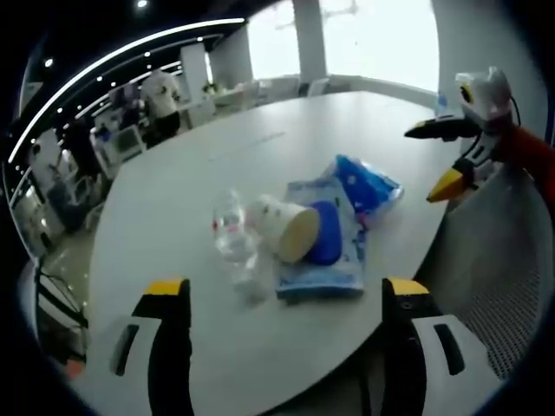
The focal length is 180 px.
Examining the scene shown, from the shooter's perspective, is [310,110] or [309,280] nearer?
[309,280]

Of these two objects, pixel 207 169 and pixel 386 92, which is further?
pixel 386 92

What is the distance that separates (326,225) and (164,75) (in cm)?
279.9

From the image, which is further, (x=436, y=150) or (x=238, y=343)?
(x=436, y=150)

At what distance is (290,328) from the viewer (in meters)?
0.17

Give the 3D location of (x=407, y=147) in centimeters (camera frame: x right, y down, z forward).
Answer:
(40.4, -18.3, 49.1)

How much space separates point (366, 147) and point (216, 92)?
3308mm

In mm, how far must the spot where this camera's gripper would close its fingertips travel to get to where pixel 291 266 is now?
110

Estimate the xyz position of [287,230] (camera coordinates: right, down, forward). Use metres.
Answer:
(0.003, 0.029, 0.192)

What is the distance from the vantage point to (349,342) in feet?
0.49

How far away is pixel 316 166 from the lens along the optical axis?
1.412 ft

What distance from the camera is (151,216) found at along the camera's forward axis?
35.3 centimetres

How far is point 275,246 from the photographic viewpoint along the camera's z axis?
198 mm

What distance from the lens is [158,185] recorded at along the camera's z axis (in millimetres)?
459

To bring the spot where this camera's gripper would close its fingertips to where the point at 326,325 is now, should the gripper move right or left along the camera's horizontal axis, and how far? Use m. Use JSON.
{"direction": "right", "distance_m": 0.050}

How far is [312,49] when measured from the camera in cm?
226.7

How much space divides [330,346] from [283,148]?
496mm

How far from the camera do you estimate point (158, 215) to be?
13.89 inches

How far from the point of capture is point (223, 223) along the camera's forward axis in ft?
0.79

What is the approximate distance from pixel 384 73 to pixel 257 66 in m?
3.10

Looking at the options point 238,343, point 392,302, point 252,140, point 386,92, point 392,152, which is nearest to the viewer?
point 392,302

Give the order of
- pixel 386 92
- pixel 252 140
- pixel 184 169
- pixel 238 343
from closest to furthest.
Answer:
1. pixel 238 343
2. pixel 184 169
3. pixel 252 140
4. pixel 386 92

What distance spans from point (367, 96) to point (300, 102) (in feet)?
2.42

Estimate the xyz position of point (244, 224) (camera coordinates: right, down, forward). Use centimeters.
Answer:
(-5.4, 2.9, 24.1)

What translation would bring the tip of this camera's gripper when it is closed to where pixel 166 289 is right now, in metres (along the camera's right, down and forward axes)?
(-0.061, -0.003, -0.048)

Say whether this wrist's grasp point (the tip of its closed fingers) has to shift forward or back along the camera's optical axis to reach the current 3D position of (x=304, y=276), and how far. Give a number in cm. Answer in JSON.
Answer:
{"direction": "forward", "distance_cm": 8.8}

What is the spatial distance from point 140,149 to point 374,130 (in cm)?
253.5
